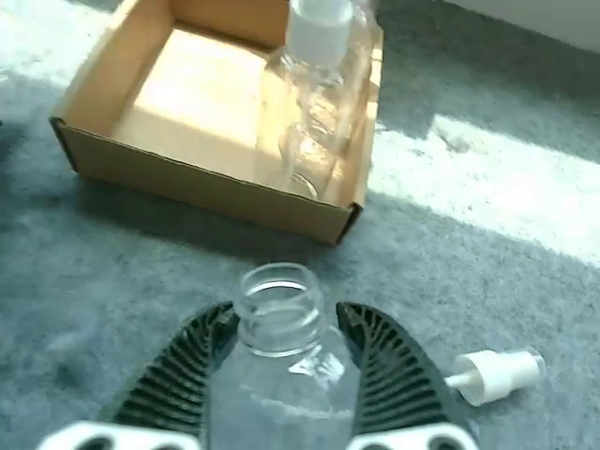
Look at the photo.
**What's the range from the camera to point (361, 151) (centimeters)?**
23

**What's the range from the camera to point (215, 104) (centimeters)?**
27

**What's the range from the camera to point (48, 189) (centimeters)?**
22

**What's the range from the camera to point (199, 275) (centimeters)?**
22

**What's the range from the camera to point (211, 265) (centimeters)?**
22

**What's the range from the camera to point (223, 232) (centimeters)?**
23

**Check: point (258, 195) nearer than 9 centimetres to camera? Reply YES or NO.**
NO

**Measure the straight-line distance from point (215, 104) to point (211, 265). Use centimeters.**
11

